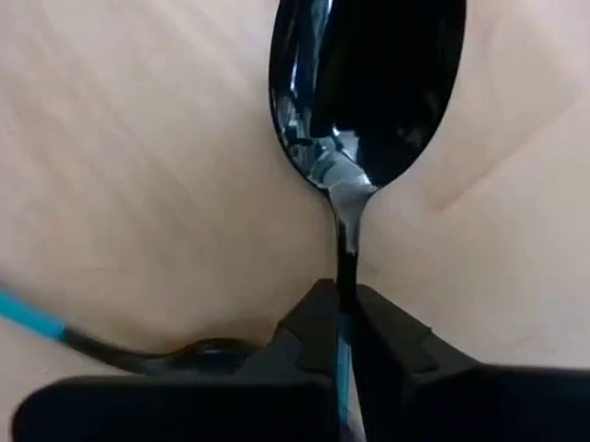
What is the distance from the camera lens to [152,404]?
0.035 metres

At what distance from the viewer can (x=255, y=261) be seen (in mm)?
111

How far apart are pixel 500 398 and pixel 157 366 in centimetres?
10.0

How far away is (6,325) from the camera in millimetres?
115

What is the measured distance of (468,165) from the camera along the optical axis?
105 mm

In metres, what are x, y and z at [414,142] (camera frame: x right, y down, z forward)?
(0.030, -0.020, 0.099)

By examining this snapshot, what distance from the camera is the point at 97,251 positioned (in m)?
0.110

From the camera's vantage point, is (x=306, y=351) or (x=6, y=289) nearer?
(x=306, y=351)

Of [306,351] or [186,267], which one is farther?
[186,267]

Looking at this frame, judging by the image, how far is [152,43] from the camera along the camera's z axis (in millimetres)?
100

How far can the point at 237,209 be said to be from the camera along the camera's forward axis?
10.8 cm

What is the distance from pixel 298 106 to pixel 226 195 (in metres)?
0.030

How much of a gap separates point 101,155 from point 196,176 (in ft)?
0.082

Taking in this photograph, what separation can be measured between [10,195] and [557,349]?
0.160m

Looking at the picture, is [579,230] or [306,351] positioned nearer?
[306,351]

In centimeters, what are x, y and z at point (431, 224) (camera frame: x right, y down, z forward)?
(3.8, 0.1, 10.8)

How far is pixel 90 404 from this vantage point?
3.5 cm

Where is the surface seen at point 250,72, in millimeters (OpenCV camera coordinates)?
(-11, -38, 101)

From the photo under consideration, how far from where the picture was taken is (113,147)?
105mm

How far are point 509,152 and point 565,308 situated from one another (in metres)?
0.050

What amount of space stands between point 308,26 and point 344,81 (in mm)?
15
